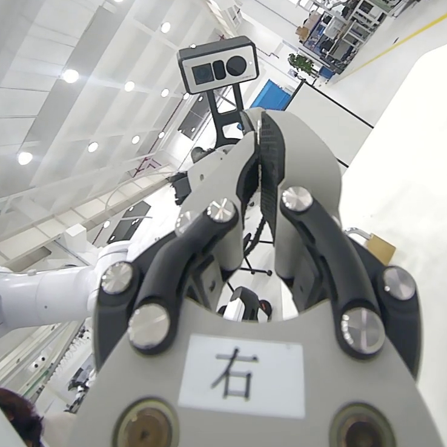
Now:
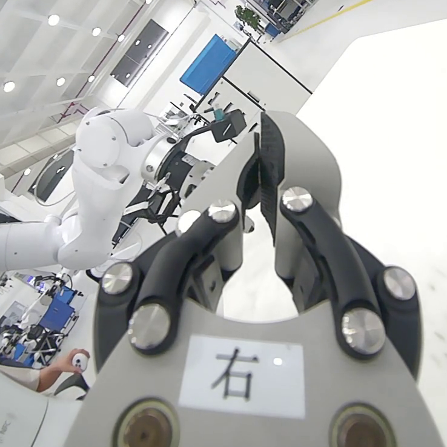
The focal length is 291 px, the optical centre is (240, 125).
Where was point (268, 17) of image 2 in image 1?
[321, 61]
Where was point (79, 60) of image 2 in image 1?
[151, 119]
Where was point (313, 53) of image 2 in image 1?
[372, 89]
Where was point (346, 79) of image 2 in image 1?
[419, 99]
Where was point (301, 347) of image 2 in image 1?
on the gripper
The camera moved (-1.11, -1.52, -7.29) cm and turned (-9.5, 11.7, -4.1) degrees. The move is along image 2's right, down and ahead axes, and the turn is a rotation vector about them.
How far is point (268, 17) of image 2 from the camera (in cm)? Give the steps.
Same point in image 1: (321, 61)
Lens distortion: small
With the camera's turn undone = (321, 61) rotated by (9.5, -11.7, 4.1) degrees = (268, 15)
Parallax in y = 15 - 17 = -2 px, too small to triangulate
Estimated depth ≈ 591.4 cm
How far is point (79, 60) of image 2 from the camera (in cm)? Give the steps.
Same point in image 1: (151, 119)
Lens distortion: small
With the camera's turn undone = (151, 119) rotated by (9.5, -11.7, 4.1) degrees = (80, 58)
Parallax in y = 58 - 60 = -2 px, too small to triangulate
Estimated depth ≈ 552.5 cm
